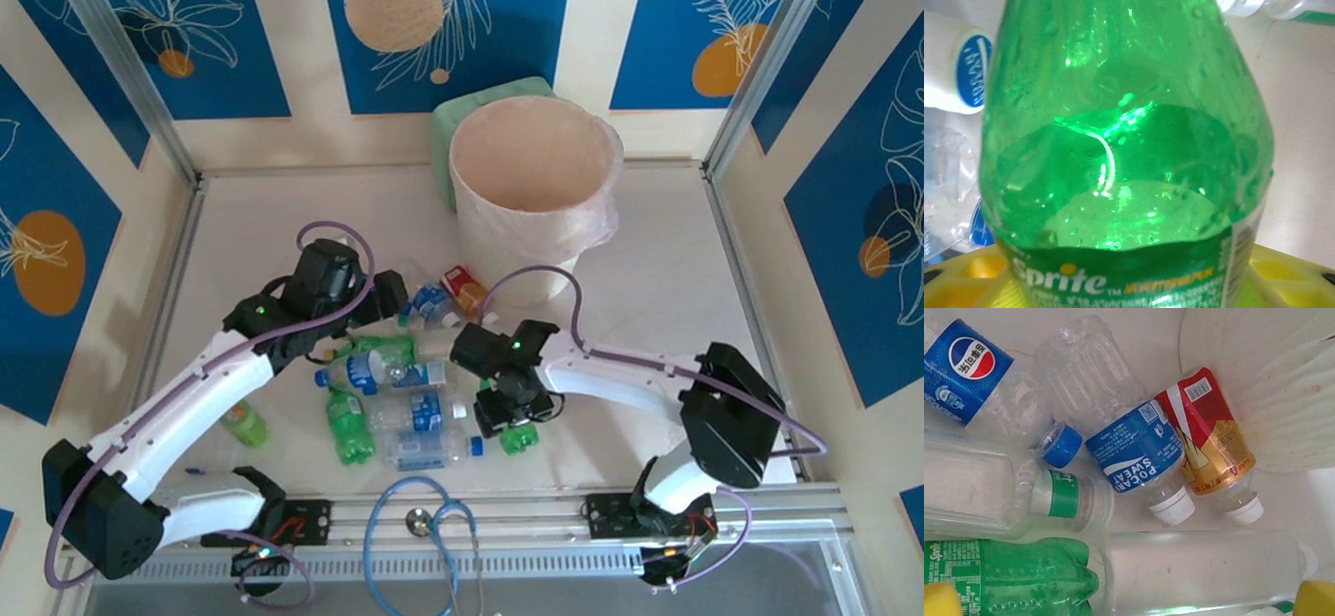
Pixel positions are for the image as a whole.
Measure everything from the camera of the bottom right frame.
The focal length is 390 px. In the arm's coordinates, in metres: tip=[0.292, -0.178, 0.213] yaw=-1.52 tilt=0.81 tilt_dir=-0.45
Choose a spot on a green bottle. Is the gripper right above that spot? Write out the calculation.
Green bottle: at (993, 587)
Going straight down, the gripper lands at: (1015, 575)
Offset right in the image ~ -0.011 m
Offset up in the image ~ -0.005 m
Image right, in the arm's axes = (cos(yaw), sin(yaw)) = (cos(-1.52), sin(-1.52)) = (0.051, -0.999)
Image up, in the arm's axes = (-sin(yaw), cos(yaw)) = (0.999, 0.051)
Move = offset right * image right + offset up * image up = -0.011 * (0.051, -0.999) + (-0.005) * (0.999, 0.051) = (-0.006, 0.011) m
Goal = tip + move = (0.292, -0.178) + (-0.006, 0.011) = (0.286, -0.167) m
Distance to move = sqrt((-0.006)**2 + 0.011**2) = 0.013 m
Lined up (within 0.02 m)? 0.013 < 0.02, so yes
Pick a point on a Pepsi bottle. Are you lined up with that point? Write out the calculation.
Pepsi bottle: at (959, 362)
Going straight down, the gripper lands at: (1015, 575)
Offset right in the image ~ -0.039 m
Offset up in the image ~ 0.121 m
Image right, in the arm's axes = (cos(yaw), sin(yaw)) = (cos(-1.52), sin(-1.52)) = (0.051, -0.999)
Image up, in the arm's axes = (-sin(yaw), cos(yaw)) = (0.999, 0.051)
Move = offset right * image right + offset up * image up = -0.039 * (0.051, -0.999) + 0.121 * (0.999, 0.051) = (0.119, 0.045) m
Goal = tip + move = (0.292, -0.178) + (0.119, 0.045) = (0.411, -0.133) m
Distance to move = sqrt(0.119**2 + 0.045**2) = 0.127 m
Lined up (within 0.02 m)? 0.127 >= 0.02, so no
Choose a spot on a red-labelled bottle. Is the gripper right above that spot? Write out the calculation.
Red-labelled bottle: at (1212, 435)
Going straight down, the gripper lands at: (1015, 575)
Offset right in the image ~ 0.143 m
Offset up in the image ~ 0.099 m
Image right, in the arm's axes = (cos(yaw), sin(yaw)) = (cos(-1.52), sin(-1.52)) = (0.051, -0.999)
Image up, in the arm's axes = (-sin(yaw), cos(yaw)) = (0.999, 0.051)
Move = offset right * image right + offset up * image up = 0.143 * (0.051, -0.999) + 0.099 * (0.999, 0.051) = (0.106, -0.138) m
Goal = tip + move = (0.292, -0.178) + (0.106, -0.138) = (0.398, -0.316) m
Distance to move = sqrt(0.106**2 + (-0.138)**2) = 0.174 m
Lined up (within 0.02 m)? 0.174 >= 0.02, so no
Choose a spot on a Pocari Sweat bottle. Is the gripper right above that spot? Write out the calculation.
Pocari Sweat bottle: at (1120, 435)
Going straight down, the gripper lands at: (1015, 575)
Offset right in the image ~ 0.065 m
Offset up in the image ~ 0.089 m
Image right, in the arm's axes = (cos(yaw), sin(yaw)) = (cos(-1.52), sin(-1.52)) = (0.051, -0.999)
Image up, in the arm's axes = (-sin(yaw), cos(yaw)) = (0.999, 0.051)
Move = offset right * image right + offset up * image up = 0.065 * (0.051, -0.999) + 0.089 * (0.999, 0.051) = (0.092, -0.060) m
Goal = tip + move = (0.292, -0.178) + (0.092, -0.060) = (0.384, -0.238) m
Distance to move = sqrt(0.092**2 + (-0.060)**2) = 0.110 m
Lined up (within 0.02 m)? 0.110 >= 0.02, so no
